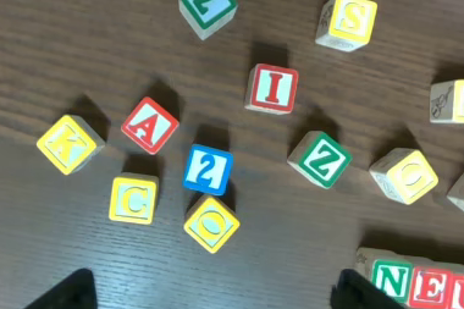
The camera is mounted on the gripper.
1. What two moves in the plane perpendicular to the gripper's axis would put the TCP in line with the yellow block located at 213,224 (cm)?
0.2 to the right, 9.4 down
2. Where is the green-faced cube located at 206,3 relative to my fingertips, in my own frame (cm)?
0.3 to the left, 4.5 up, 21.4 forward
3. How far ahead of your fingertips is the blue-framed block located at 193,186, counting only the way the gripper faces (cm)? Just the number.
16.5
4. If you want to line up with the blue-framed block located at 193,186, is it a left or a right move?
left
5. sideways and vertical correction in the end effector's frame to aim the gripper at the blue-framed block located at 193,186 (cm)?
1.2 to the left, 7.0 down
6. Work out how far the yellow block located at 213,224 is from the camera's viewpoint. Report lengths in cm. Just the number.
27.6
